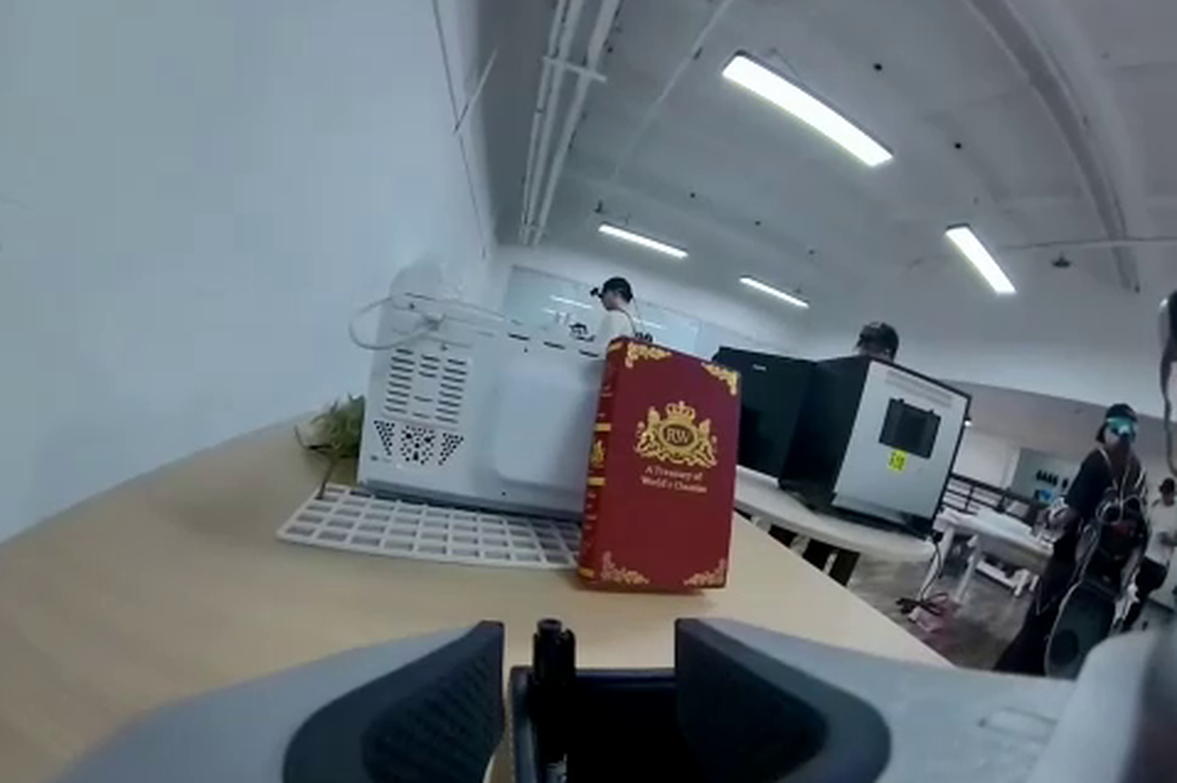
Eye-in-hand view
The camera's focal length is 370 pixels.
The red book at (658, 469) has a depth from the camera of 41.2 cm.
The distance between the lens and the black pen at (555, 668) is 10.6 cm.
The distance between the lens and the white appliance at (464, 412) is 44.8 cm.
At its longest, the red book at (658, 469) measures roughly 28.0 cm.
